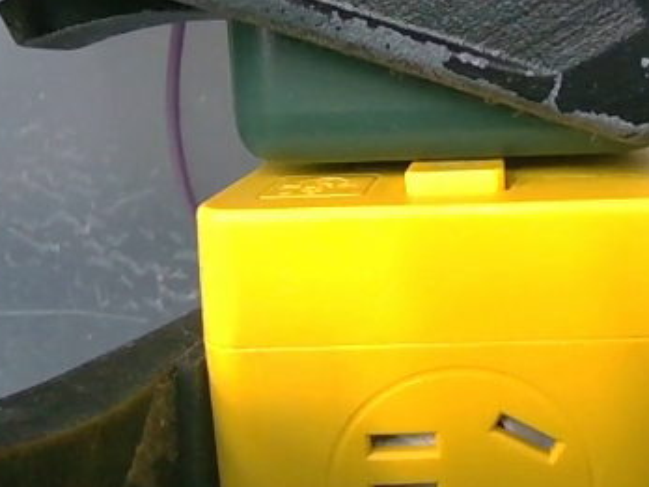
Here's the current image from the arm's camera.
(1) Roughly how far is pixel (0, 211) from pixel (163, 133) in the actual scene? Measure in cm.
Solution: Roughly 15.7 cm.
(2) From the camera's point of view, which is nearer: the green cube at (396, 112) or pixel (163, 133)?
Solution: The green cube at (396, 112).
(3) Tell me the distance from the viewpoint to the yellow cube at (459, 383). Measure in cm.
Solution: Roughly 9.0 cm.
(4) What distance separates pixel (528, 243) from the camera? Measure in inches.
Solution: Roughly 3.4 in.
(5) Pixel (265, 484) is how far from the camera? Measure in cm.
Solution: Roughly 9.8 cm.
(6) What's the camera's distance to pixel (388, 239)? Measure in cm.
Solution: Roughly 8.9 cm.
